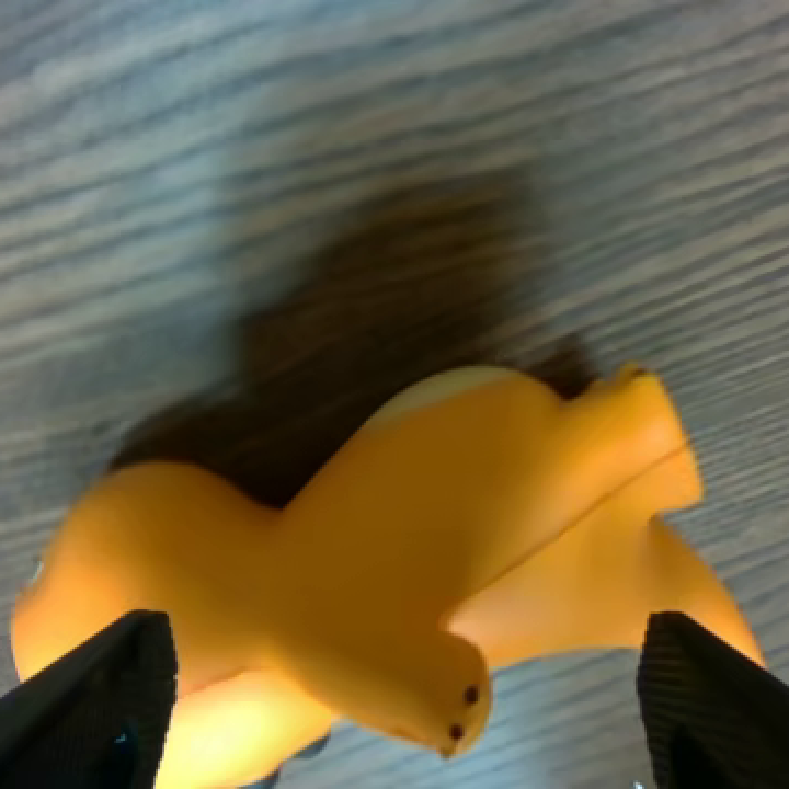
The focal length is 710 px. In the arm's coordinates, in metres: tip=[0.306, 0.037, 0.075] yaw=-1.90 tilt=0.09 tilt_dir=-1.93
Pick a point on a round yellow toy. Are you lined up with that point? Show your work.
Round yellow toy: pixel (472, 551)
Going straight down, the gripper lands at: (379, 514)
Offset right in the picture ~ 0.015 m
Offset up in the picture ~ -0.002 m
Picture right, in the arm's axes = (cos(yaw), sin(yaw)) = (cos(-1.90), sin(-1.90)) = (-0.323, -0.946)
Picture up, in the arm's axes = (-sin(yaw), cos(yaw)) = (0.946, -0.323)
Move = offset right * picture right + offset up * picture up = 0.015 * (-0.323, -0.946) + (-0.002) * (0.946, -0.323) = (-0.007, -0.014) m
Target = tip + move = (0.306, 0.037) + (-0.007, -0.014) = (0.299, 0.023) m
Distance to move = sqrt((-0.007)**2 + (-0.014)**2) = 0.016 m
Lined up (within 0.02 m)? 0.016 < 0.02, so yes
